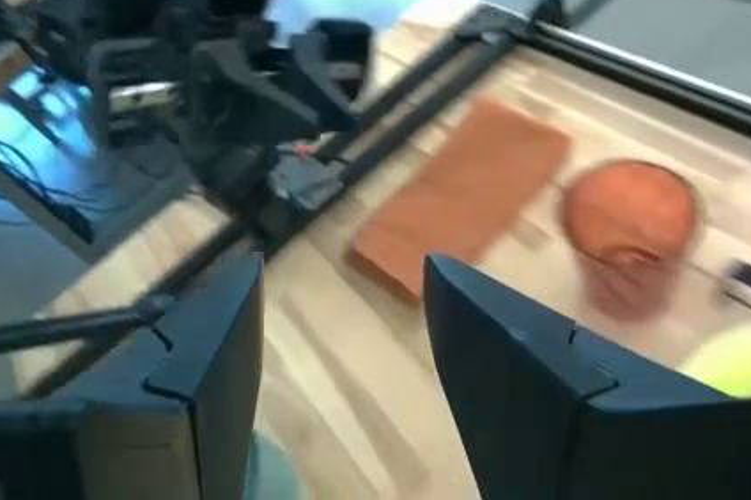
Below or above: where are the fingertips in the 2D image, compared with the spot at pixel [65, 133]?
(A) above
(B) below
(B)

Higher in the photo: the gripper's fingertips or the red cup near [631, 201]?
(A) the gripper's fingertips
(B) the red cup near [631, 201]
(B)

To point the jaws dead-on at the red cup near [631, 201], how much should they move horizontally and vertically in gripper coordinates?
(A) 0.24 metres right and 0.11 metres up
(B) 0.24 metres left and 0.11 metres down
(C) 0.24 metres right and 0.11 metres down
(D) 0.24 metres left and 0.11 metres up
(C)

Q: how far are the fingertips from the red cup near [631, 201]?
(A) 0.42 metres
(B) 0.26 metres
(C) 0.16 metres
(A)

